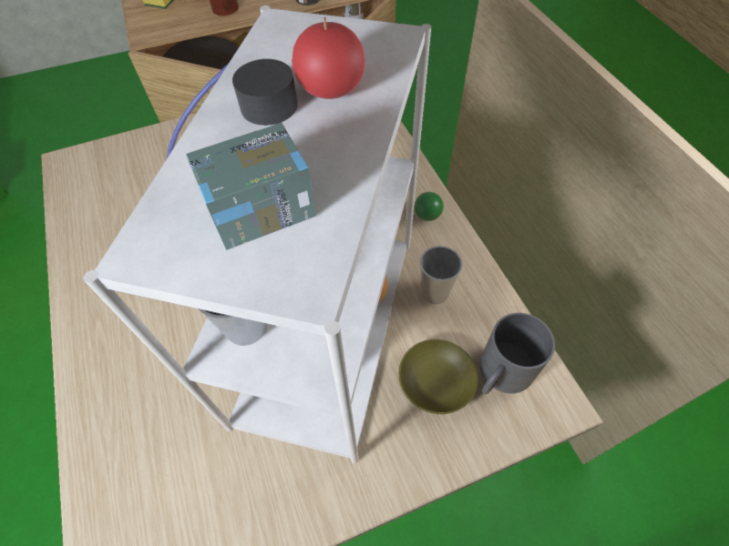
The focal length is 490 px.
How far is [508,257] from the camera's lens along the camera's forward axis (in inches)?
59.15

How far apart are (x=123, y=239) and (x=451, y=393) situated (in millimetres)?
537

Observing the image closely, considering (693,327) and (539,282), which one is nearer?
(693,327)

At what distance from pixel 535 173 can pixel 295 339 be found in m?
0.891

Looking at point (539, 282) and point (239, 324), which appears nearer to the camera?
point (239, 324)

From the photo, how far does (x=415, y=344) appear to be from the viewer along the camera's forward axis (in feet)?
2.565

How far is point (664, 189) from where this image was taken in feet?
2.857

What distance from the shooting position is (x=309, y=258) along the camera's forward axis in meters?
0.385

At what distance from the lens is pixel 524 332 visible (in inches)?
29.98

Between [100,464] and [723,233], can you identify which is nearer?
[100,464]

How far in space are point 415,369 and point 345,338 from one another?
0.245 metres

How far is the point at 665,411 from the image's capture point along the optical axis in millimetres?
1062

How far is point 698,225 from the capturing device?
829 mm

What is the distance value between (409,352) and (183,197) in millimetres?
463

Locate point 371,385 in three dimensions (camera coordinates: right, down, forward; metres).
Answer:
(0.011, 0.175, 0.757)

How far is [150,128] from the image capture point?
1.117m

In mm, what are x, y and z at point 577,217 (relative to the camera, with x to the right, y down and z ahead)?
(492, -130, 1126)
